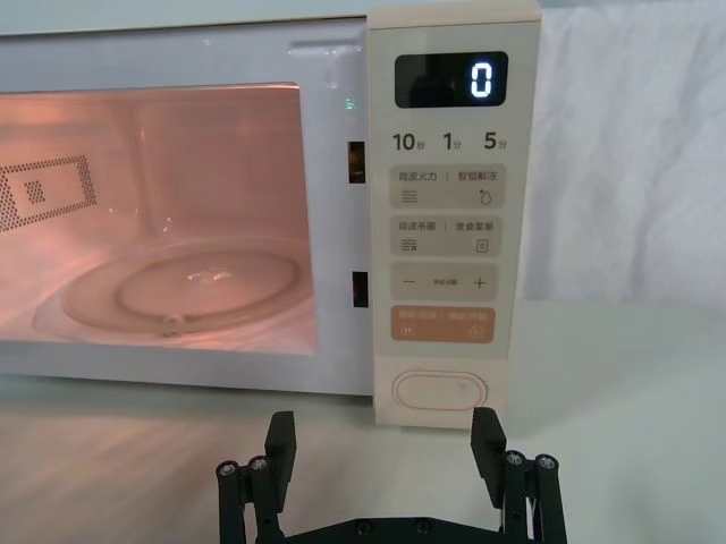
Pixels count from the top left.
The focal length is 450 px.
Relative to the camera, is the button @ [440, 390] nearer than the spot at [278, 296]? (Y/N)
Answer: Y
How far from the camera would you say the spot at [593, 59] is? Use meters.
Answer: 0.497 meters
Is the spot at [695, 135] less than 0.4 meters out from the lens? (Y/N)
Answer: N
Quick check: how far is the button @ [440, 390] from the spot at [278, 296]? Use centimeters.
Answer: 18.3 centimeters
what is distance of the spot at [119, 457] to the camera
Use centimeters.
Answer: 28.3 centimeters
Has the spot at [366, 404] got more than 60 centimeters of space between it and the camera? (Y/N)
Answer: N
